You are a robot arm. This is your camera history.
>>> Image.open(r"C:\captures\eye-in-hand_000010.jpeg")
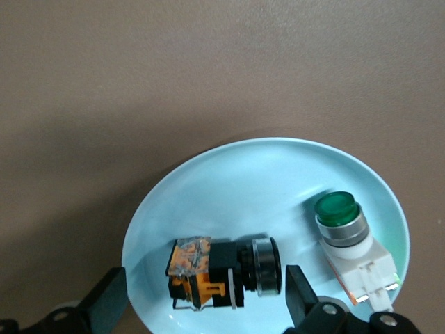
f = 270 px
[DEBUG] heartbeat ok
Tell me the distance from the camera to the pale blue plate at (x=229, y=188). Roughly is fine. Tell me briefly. That's 17cm.
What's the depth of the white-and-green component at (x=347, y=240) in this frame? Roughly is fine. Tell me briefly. Estimated at 15cm.
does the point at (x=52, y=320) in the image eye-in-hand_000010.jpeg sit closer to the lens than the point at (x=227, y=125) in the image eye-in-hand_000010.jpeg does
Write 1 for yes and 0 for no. 1
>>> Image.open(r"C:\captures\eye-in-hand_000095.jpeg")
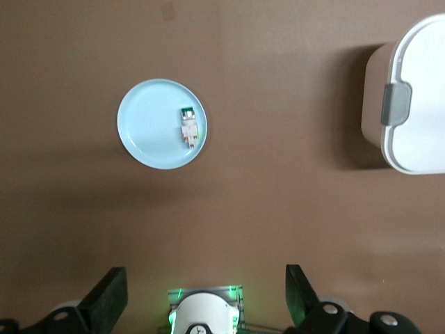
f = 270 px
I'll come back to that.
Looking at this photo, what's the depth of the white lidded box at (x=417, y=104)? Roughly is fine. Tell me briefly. It's roughly 41cm from the lens.
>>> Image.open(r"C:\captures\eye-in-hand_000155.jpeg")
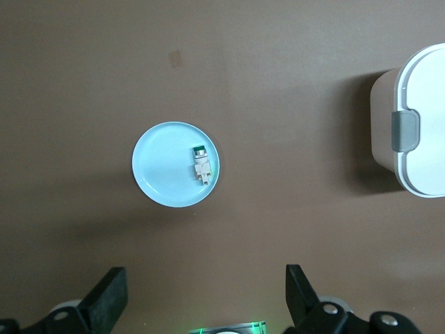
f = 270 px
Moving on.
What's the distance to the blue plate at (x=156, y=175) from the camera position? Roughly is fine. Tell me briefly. Depth: 58cm.
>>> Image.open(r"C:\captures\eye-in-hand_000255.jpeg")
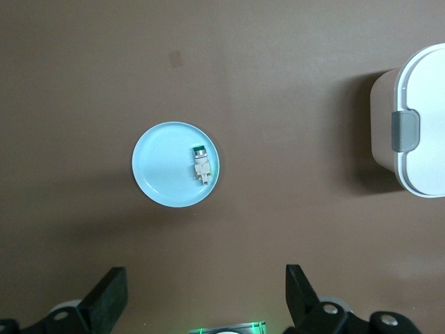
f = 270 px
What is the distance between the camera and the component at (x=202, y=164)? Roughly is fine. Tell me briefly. The component at (x=202, y=164) sits about 55cm away.
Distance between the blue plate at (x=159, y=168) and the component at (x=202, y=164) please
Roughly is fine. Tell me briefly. Somewhere around 10cm.
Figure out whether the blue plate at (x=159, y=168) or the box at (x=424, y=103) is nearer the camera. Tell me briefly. The nearer one is the box.
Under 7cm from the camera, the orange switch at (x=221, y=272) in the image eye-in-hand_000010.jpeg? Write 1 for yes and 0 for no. 0
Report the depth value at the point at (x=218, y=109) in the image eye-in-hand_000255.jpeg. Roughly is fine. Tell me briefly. 56cm or so.
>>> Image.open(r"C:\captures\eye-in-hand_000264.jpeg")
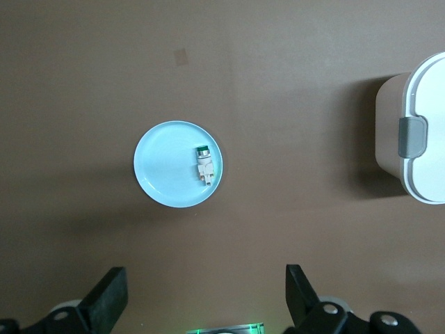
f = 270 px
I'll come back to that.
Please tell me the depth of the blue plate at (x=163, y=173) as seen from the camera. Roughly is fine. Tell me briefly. About 58cm from the camera.
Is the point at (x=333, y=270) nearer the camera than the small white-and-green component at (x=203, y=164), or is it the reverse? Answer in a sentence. It looks like the small white-and-green component at (x=203, y=164) is nearer.
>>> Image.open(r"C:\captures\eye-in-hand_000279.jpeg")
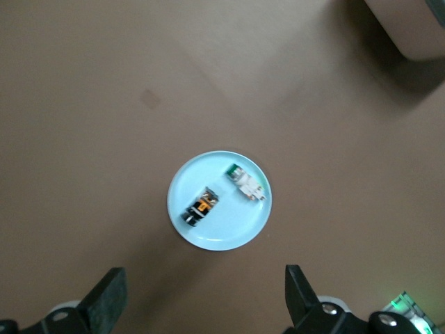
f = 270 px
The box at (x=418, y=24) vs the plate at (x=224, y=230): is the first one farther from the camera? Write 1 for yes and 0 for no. 0
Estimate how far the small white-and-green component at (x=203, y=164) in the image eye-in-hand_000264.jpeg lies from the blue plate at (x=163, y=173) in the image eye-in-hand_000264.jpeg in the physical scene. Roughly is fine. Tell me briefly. Somewhere around 10cm.
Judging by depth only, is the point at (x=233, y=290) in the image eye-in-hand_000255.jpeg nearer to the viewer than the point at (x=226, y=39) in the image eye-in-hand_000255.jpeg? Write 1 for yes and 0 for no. 0
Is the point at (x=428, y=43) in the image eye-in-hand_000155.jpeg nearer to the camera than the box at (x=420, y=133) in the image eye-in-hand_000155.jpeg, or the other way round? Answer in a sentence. That would be the box at (x=420, y=133) in the image eye-in-hand_000155.jpeg.
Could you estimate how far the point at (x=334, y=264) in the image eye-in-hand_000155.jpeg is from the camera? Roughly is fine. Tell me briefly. 63cm or so.
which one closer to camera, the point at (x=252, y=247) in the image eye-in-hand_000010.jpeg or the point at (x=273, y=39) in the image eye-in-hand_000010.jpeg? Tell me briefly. It's the point at (x=273, y=39) in the image eye-in-hand_000010.jpeg.
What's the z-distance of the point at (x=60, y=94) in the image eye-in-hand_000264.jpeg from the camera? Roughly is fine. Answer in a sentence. The point at (x=60, y=94) in the image eye-in-hand_000264.jpeg sits about 54cm away.
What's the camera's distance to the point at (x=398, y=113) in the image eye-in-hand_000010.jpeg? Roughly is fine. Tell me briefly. Roughly 16cm.
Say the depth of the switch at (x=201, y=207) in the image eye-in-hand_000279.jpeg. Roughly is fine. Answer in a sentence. The camera is 46cm from the switch at (x=201, y=207) in the image eye-in-hand_000279.jpeg.
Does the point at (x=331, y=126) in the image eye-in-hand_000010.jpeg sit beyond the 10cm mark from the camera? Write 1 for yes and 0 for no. 1
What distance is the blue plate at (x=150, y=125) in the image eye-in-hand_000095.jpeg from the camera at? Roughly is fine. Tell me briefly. The depth is 57cm.
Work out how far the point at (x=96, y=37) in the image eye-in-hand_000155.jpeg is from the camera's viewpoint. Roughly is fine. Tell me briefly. Depth: 53cm.
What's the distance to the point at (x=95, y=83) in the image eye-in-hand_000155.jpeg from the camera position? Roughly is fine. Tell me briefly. Looks like 55cm.
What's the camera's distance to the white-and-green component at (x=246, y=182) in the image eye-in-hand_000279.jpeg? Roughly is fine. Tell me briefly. It's about 46cm away.
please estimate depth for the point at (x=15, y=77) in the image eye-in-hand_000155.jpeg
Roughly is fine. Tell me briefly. Close to 55cm.
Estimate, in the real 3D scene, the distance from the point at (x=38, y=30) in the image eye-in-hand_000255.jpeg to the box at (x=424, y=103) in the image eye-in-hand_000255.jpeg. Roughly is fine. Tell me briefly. About 70cm apart.
